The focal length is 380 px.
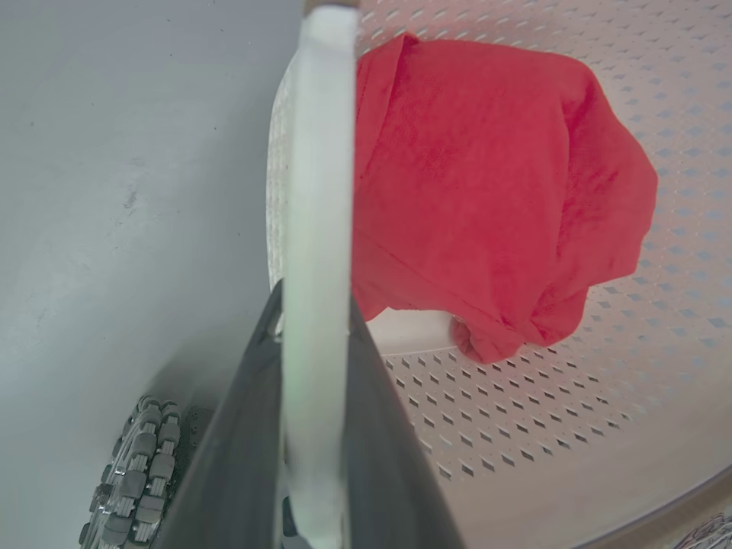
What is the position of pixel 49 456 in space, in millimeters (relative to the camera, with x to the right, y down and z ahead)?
(-375, 219, 396)

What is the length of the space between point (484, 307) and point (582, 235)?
76 mm

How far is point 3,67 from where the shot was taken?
28.4 centimetres

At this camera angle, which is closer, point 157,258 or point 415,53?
point 415,53

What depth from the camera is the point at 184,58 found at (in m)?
0.335

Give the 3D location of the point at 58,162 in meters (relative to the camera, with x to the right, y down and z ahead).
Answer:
(-0.296, -0.108, 0.318)

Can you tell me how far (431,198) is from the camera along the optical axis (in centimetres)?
20.8

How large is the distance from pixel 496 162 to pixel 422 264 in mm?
67

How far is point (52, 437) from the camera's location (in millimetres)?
391

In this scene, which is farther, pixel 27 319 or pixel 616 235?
pixel 27 319

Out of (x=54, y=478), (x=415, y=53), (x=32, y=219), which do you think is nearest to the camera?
(x=415, y=53)

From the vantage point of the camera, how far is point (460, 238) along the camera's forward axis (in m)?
0.214

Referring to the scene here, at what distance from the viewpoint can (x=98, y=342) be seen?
38.1 centimetres

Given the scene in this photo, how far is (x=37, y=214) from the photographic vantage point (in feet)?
1.061

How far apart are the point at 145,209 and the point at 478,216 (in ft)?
1.072

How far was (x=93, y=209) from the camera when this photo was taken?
0.341m

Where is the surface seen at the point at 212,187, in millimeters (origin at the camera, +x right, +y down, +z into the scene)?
(-164, -93, 379)

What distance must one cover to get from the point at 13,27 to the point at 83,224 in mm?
187

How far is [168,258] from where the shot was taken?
383 millimetres

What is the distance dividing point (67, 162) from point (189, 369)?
10.23 inches

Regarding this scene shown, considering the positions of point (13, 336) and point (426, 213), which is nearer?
point (426, 213)

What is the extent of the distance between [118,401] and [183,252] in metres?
0.198

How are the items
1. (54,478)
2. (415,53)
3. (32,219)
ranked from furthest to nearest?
1. (54,478)
2. (32,219)
3. (415,53)
